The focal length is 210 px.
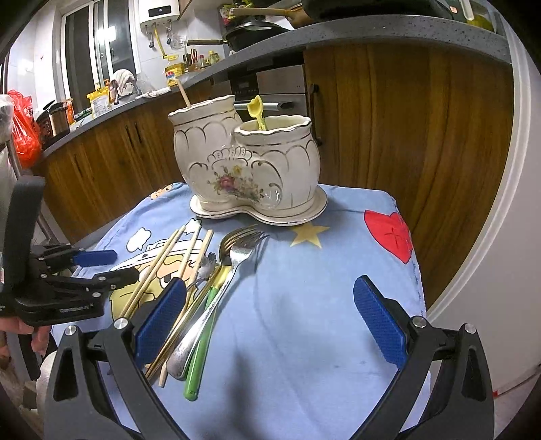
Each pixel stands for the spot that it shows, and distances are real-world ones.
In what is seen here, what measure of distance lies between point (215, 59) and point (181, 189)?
5.061 ft

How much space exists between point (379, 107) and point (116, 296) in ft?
1.620

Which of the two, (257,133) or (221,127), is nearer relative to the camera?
(257,133)

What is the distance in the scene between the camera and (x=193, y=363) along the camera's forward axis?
0.127 metres

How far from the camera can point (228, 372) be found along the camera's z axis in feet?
0.405

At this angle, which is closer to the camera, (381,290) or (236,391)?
(236,391)

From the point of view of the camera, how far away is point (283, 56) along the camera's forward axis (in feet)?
1.401

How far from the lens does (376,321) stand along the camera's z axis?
0.260 feet

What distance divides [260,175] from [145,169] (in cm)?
131.3

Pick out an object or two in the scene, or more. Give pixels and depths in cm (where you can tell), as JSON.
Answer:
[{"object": "blue cartoon cloth", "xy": [304, 298], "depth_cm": 17.0}, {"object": "grey countertop", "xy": [304, 37]}, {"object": "cream ceramic two-pot utensil holder", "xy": [247, 162], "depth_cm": 19.7}, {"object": "white wall", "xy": [500, 217]}, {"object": "yellow utensil", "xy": [257, 112], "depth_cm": 22.1}]

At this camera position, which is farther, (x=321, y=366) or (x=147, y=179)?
(x=147, y=179)

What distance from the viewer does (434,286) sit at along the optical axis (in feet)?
1.085

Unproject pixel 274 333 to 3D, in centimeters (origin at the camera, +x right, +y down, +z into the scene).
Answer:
(0.5, 8.7, 14.7)

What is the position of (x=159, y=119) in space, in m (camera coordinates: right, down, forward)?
(-0.697, -0.654, 1.084)

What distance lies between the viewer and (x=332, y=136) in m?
0.428

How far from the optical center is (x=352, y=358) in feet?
0.388

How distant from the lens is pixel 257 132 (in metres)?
0.175

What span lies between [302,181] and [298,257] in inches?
2.99
